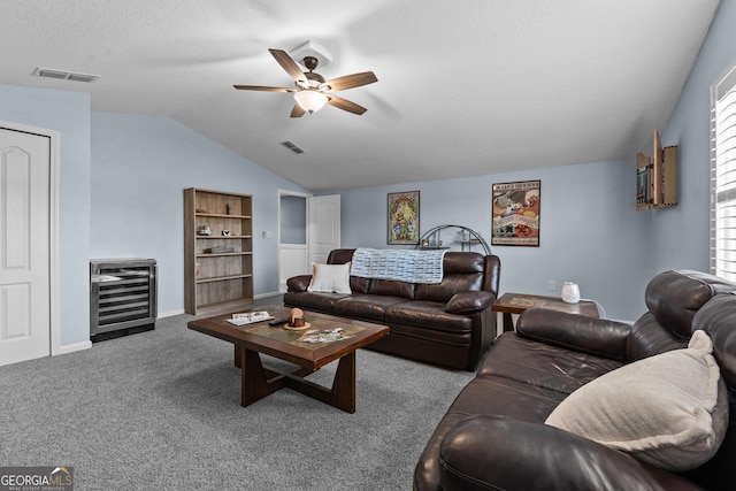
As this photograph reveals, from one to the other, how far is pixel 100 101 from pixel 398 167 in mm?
3801

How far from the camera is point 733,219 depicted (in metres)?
1.80

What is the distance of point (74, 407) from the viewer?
6.98 feet

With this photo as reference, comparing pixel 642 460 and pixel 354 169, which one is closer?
pixel 642 460

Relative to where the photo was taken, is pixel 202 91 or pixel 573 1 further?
pixel 202 91

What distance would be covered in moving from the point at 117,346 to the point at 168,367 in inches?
40.9

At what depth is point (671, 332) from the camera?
1489mm

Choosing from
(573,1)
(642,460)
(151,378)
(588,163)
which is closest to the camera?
(642,460)

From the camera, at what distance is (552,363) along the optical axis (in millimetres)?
1707

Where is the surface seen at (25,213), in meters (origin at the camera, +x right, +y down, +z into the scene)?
(-3.09, -0.29, 2.97)

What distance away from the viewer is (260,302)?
5.63 m

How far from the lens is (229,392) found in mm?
2324

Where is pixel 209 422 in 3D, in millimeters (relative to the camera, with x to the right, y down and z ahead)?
(-938, 1051, 1953)

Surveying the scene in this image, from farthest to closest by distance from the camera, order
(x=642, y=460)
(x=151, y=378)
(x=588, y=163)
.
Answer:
1. (x=588, y=163)
2. (x=151, y=378)
3. (x=642, y=460)

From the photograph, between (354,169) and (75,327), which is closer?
(75,327)

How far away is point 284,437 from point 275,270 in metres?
4.64

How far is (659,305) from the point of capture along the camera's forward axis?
1.58 metres

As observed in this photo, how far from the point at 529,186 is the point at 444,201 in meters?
1.27

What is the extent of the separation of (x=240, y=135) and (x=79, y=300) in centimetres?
287

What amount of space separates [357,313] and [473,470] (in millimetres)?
2595

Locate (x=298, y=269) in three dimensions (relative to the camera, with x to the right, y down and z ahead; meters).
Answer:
(-1.44, 0.50, 6.82)

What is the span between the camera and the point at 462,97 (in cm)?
333

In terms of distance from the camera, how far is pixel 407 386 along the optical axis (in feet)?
8.05
